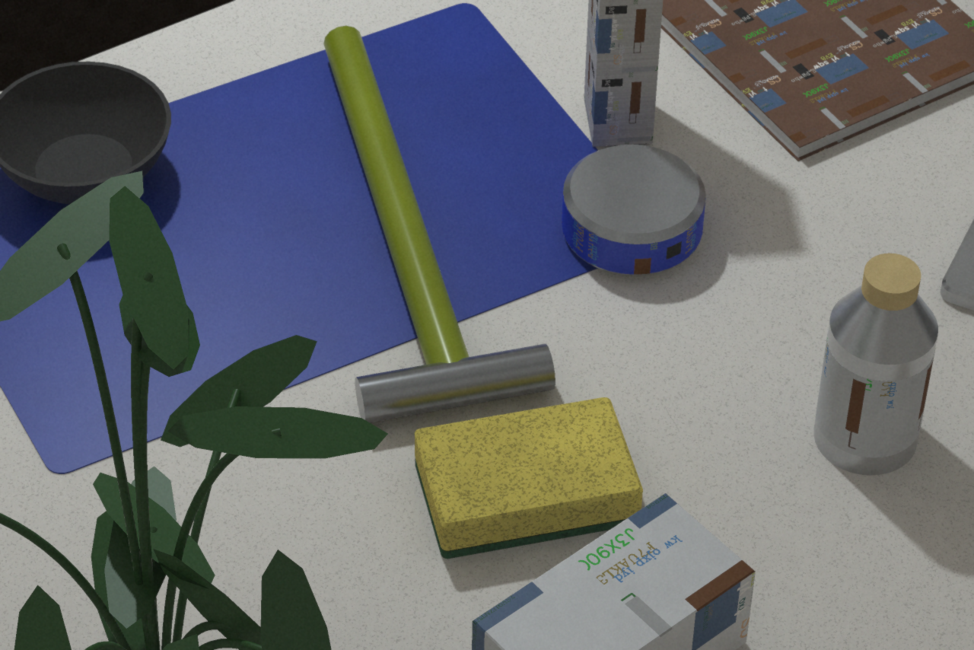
1. In this picture, how far from the camera is the sponge at column 526, row 477?
Approximately 1.46 meters
2. what is distance between the hammer at column 418, row 272 and the sponge at column 526, row 477
Approximately 0.17 meters
3. Is the hammer at column 418, row 272 at less than 3 meters from the camera?
Yes
4. is the bowl at column 80, row 128 closer than 3 meters to the camera
Yes
5. What depth does the camera see the can at column 633, row 209 at?
Approximately 1.60 meters
